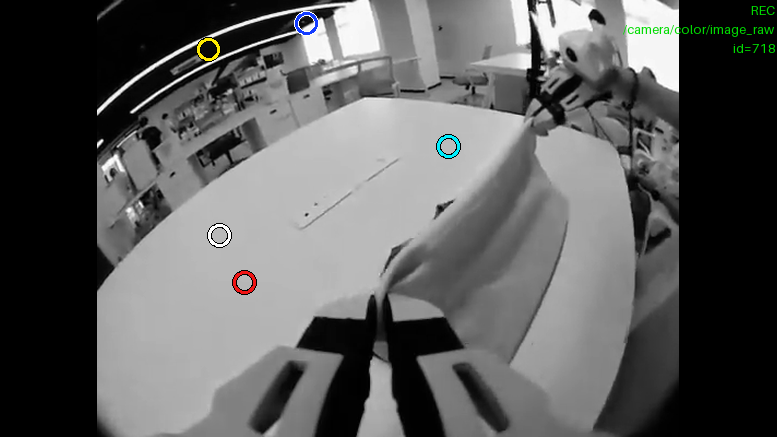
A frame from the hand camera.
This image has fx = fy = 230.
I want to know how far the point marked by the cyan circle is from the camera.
Roughly 0.571m
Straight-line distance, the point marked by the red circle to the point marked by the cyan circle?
Roughly 0.563m
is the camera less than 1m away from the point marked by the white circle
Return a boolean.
True
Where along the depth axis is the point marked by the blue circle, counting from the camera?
Roughly 4.666m
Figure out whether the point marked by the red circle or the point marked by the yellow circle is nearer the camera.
The point marked by the red circle
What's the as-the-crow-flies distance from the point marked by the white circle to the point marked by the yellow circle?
Roughly 6.543m
